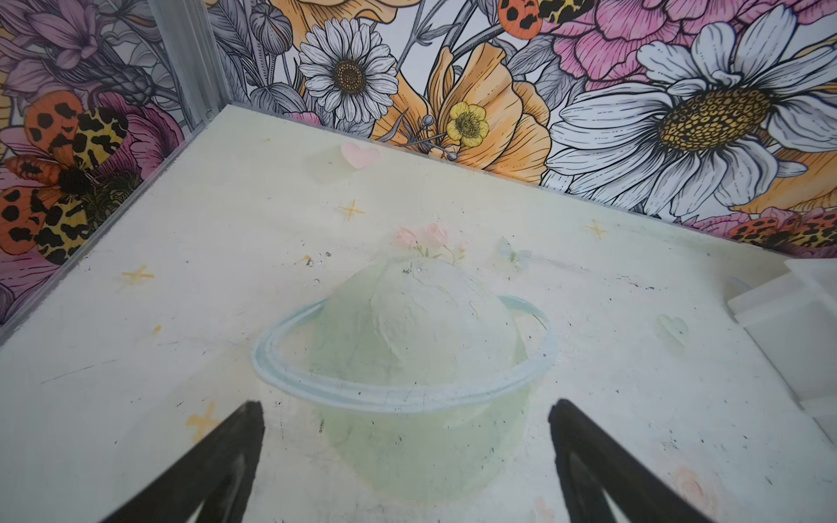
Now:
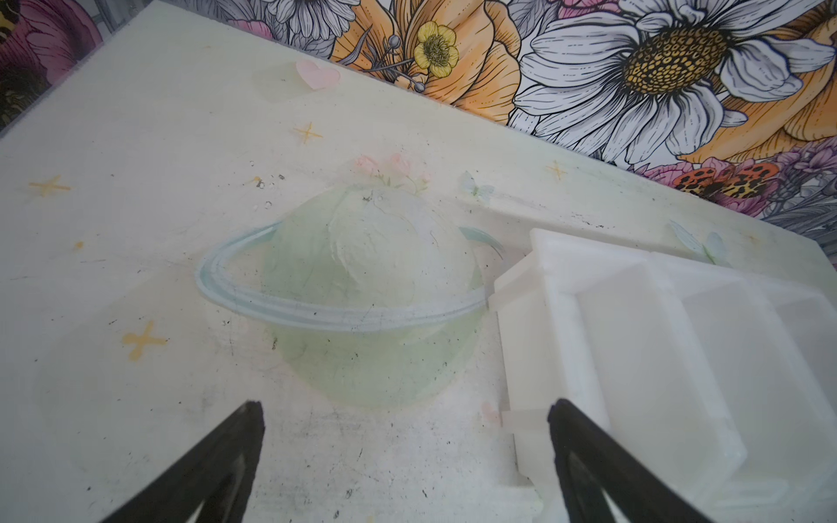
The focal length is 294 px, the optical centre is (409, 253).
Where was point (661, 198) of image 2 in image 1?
[718, 252]
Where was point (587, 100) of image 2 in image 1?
[622, 159]
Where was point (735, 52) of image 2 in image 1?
[781, 108]
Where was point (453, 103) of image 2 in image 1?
[484, 169]
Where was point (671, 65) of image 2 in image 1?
[710, 123]
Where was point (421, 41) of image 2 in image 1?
[453, 118]
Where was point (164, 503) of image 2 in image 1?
on the gripper
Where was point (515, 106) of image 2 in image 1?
[548, 168]
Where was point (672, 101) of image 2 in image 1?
[717, 155]
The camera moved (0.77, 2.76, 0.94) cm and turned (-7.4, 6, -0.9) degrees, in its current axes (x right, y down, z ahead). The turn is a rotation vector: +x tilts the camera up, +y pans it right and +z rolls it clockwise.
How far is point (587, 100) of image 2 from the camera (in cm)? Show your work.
Match in image 1: (622, 159)
Lens distortion: small, but non-square pixels can throw off triangulation
Depth ≈ 40.2 cm
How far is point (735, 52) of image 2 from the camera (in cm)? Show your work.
Match in image 1: (781, 108)
Lens distortion: small, but non-square pixels can throw off triangulation
Depth ≈ 34.4 cm
